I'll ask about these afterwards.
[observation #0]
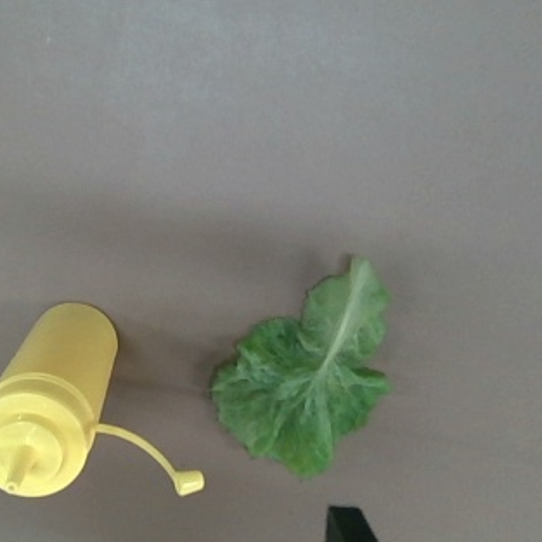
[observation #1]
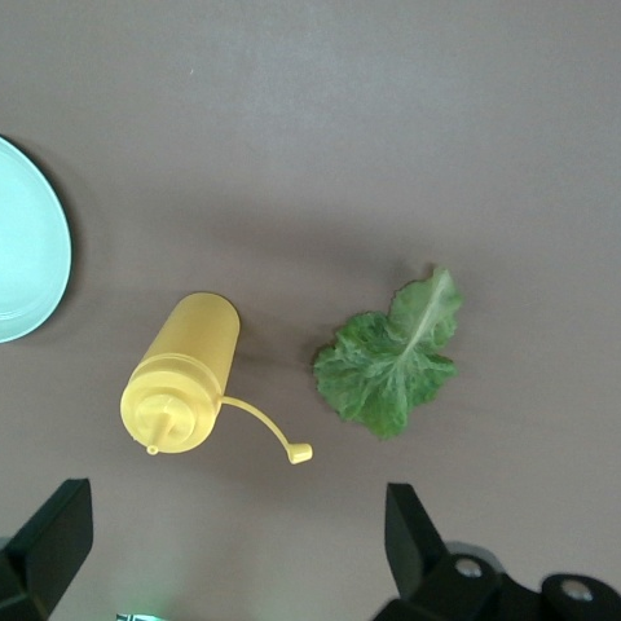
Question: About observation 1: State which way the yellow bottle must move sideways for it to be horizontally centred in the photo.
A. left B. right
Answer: B.

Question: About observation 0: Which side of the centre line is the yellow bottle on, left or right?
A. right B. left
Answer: B.

